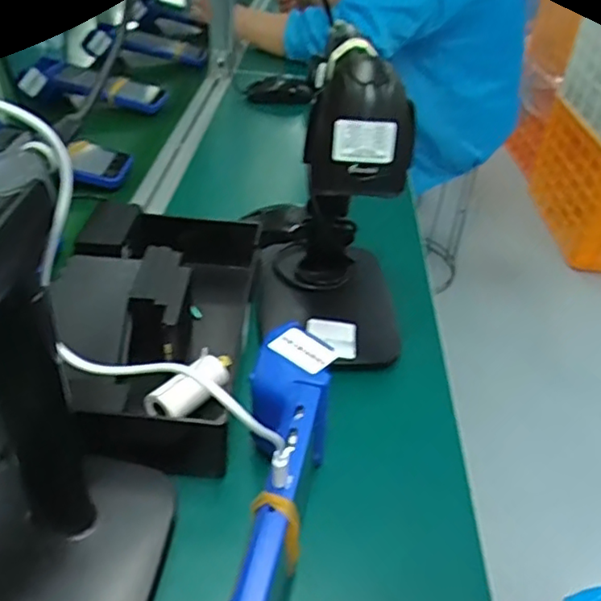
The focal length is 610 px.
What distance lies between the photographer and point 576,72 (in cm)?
223.2

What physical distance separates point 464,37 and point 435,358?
0.982 metres

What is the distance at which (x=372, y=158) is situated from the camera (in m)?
0.400

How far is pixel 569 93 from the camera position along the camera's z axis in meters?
2.326

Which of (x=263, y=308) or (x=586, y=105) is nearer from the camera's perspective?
(x=263, y=308)

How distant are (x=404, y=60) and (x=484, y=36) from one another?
0.552 feet

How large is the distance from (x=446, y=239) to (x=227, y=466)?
5.515 feet

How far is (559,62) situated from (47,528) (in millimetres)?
2407

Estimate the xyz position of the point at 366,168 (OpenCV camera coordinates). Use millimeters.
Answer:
(44, -88, 406)

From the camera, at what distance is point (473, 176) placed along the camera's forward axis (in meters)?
1.720

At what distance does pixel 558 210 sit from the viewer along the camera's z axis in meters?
2.466

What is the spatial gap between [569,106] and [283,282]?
86.77 inches

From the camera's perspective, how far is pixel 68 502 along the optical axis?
337 mm

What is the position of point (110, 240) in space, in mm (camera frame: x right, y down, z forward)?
(-160, -51, 516)

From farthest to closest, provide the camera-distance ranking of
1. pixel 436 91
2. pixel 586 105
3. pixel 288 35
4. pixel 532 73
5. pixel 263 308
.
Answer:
pixel 532 73, pixel 586 105, pixel 436 91, pixel 288 35, pixel 263 308

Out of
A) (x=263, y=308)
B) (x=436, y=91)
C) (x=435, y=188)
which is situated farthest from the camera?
(x=435, y=188)

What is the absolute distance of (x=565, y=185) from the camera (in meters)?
2.397

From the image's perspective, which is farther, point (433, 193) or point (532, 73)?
point (532, 73)

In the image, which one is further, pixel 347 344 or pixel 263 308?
pixel 263 308

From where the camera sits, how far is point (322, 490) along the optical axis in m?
0.428

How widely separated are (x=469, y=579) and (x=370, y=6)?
1.057m

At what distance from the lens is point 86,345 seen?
0.466 m

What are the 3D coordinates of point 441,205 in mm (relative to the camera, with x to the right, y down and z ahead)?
(417, -282, 1801)
